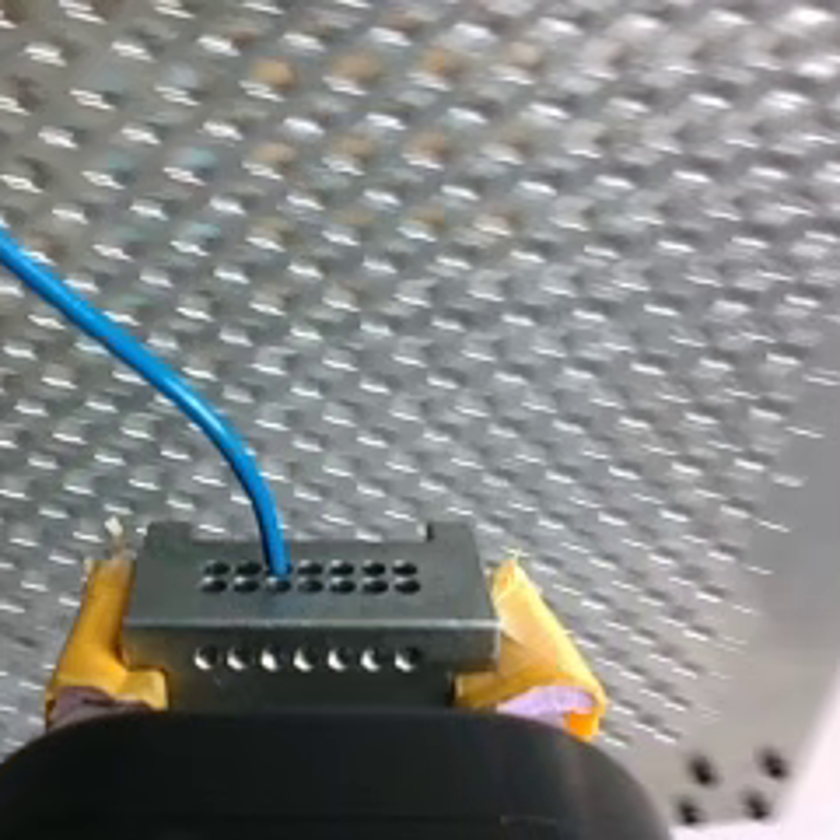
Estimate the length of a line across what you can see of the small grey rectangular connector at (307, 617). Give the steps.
Real size: about 4.4 cm
Edges: (127, 617), (495, 617)
Size in pixels = 495 - 127 = 368 px
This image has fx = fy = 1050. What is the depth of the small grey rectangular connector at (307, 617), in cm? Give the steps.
Depth = focal length * real size / size in pixels = 1050 * 4.4 / 368 = 12.6 cm
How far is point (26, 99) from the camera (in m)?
0.253
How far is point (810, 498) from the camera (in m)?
0.349
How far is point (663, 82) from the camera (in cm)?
26.0
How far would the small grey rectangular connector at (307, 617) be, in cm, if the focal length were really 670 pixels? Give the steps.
Depth = focal length * real size / size in pixels = 670 * 4.4 / 368 = 8.0 cm
